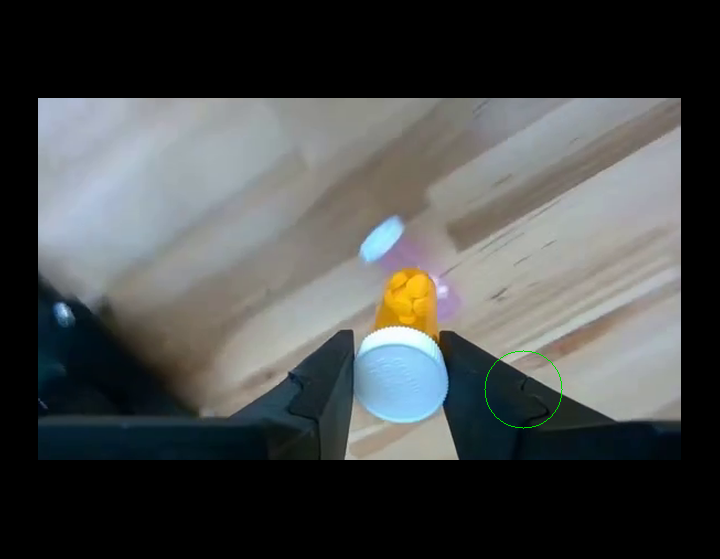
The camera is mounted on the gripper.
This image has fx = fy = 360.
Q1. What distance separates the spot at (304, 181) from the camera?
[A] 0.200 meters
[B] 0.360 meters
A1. [A]

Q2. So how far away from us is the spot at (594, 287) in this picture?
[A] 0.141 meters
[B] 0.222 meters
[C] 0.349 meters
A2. [B]

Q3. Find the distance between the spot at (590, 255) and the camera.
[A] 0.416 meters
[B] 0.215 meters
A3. [B]

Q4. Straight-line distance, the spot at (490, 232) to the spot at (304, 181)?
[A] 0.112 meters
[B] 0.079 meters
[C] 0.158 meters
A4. [A]

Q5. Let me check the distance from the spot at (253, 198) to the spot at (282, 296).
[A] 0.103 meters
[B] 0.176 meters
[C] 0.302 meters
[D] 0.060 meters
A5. [D]

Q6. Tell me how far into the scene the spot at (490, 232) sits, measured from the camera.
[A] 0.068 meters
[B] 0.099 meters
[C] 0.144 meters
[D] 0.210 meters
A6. [D]

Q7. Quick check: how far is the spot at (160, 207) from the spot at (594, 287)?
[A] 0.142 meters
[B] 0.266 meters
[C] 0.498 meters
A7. [B]

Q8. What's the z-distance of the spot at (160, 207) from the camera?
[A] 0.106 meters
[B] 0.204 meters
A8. [B]

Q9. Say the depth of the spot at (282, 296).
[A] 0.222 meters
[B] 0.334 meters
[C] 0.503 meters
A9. [A]

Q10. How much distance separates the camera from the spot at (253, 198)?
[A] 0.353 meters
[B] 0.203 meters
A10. [B]

